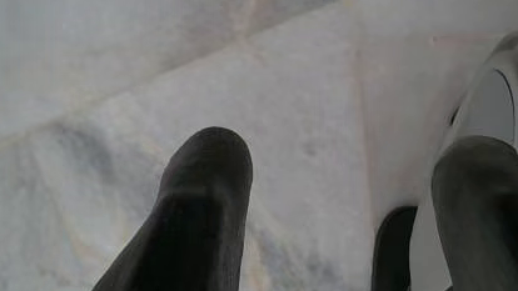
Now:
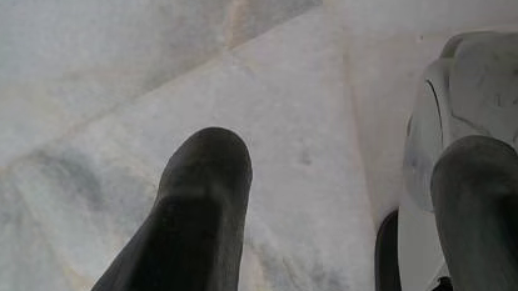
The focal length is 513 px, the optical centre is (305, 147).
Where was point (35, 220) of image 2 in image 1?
[48, 187]
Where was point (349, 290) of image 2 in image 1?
[343, 281]
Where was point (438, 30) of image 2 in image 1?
[452, 33]
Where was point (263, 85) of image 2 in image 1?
[275, 75]
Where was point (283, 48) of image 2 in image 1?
[298, 40]
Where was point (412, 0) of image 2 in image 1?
[428, 2]
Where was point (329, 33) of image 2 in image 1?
[344, 28]
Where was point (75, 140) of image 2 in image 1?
[92, 114]
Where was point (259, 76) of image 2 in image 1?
[272, 66]
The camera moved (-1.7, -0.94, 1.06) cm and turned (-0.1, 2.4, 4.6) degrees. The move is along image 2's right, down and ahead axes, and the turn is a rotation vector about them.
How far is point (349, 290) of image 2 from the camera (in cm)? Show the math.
Same point in image 1: (343, 281)
Lens distortion: small
With the camera's turn undone = (343, 281) rotated by (0.1, -2.4, -4.6) degrees = (332, 277)
Shift in x = 332 − 349 = -17 px
Pixels from centre = 332 − 305 = 27 px
Depth = (focal length × move right − pixels from centre × move ahead) / shift = (513 × (-1.7) − 27 × 1.06) / (-17) = (-872.1 − 28.62) / (-17) = -900.72 / (-17) = 53.0 cm
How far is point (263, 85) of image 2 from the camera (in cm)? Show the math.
Same point in image 1: (275, 75)
Lens distortion: small
With the camera's turn undone = (275, 75) rotated by (0.1, -2.4, -4.6) degrees = (248, 77)
Shift in x = 248 − 263 = -15 px
Pixels from centre = 248 − 305 = -57 px
Depth = (focal length × move right − pixels from centre × move ahead) / shift = (513 × (-1.7) − (-57) × 1.06) / (-15) = (-872.1 − (-60.42)) / (-15) = -811.68 / (-15) = 54.1 cm
